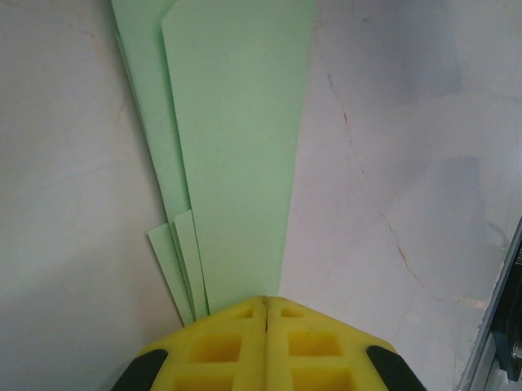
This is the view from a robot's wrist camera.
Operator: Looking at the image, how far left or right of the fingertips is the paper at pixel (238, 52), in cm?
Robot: That's 0.8 centimeters left.
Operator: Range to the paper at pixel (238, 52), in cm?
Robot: It's about 8.8 centimeters away.
